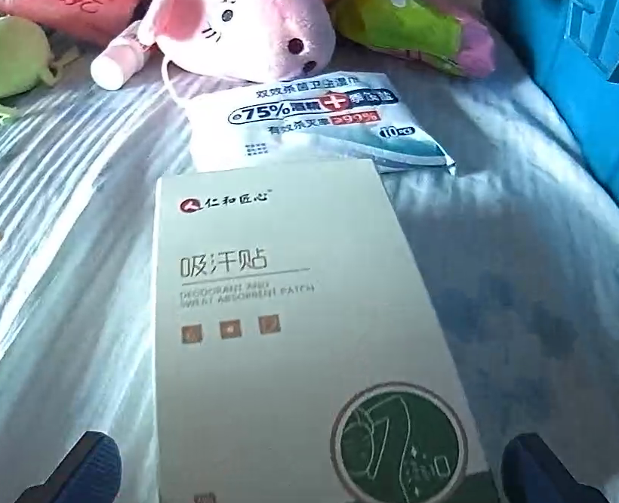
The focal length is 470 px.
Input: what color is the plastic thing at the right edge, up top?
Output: bright blue
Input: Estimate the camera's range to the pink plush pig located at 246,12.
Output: 226 millimeters
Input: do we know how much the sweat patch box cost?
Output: No, the photo doesn't show what it cost.
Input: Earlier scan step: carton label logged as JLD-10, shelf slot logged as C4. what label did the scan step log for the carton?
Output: The carton label was logged as JLD-10.
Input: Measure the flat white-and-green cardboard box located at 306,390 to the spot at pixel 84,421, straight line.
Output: 68 millimeters
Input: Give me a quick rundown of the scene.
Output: A pale carton with a round green picture lies on a light, wrinkled cloth between two dark gripper fingers. Behind it are a wipes packet and several colorful plush toys. Part of a plastic container shows at the right edge.
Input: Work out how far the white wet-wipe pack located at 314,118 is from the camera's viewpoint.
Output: 215 millimeters
